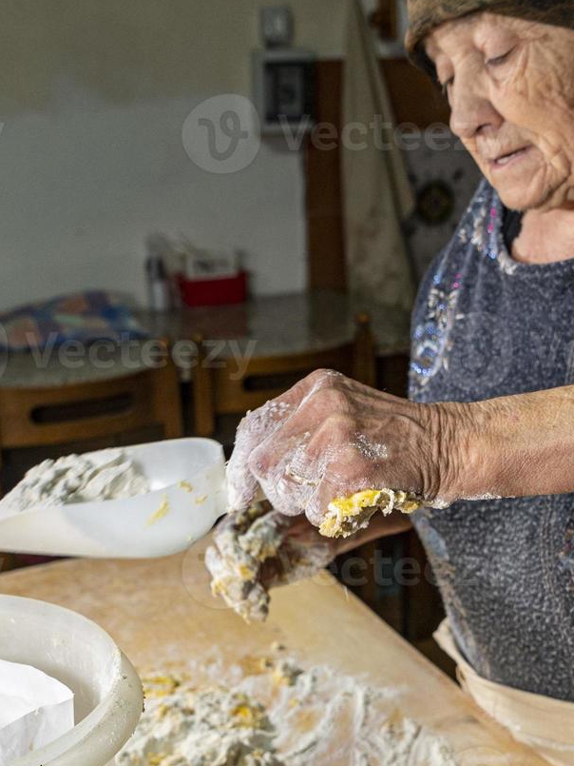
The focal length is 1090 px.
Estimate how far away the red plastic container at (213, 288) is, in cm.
356.8
